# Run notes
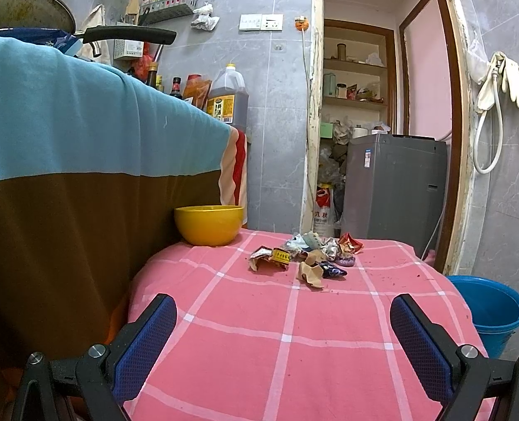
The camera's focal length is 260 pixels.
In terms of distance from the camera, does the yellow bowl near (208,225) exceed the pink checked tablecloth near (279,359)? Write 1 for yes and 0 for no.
1
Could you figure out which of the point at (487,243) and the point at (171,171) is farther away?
The point at (487,243).
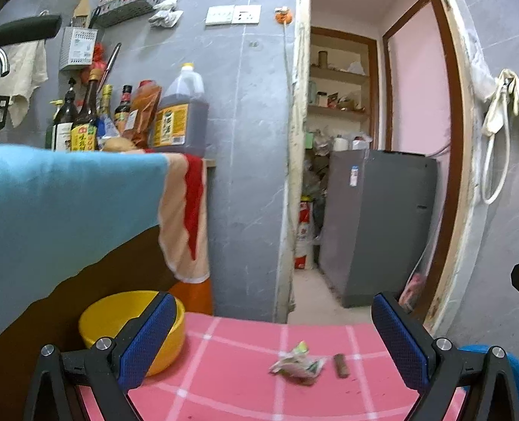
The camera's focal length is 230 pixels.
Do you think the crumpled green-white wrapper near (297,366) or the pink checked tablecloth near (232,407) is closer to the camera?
The pink checked tablecloth.
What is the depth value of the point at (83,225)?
16.4 cm.
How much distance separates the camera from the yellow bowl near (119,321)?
23.9 cm.
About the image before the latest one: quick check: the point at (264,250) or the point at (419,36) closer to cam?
The point at (264,250).
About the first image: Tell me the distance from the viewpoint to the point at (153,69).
68.2 cm.
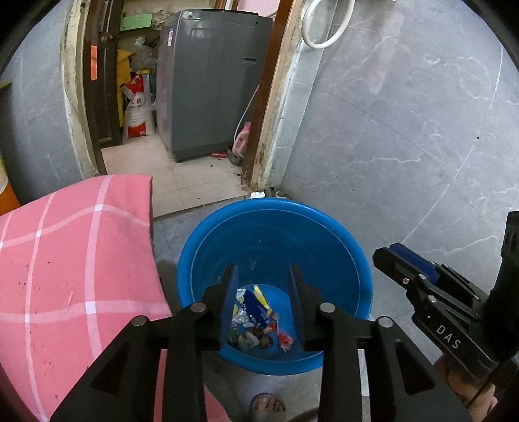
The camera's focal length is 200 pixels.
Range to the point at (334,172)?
65.3 cm.
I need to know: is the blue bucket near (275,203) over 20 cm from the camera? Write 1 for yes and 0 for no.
1
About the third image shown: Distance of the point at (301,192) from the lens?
83.4 cm.
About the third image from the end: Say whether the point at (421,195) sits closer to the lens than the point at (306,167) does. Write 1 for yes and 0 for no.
0
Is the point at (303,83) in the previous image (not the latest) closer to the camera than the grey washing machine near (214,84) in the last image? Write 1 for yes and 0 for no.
1
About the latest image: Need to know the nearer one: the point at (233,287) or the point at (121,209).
The point at (233,287).
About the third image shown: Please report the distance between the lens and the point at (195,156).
102.2 cm.
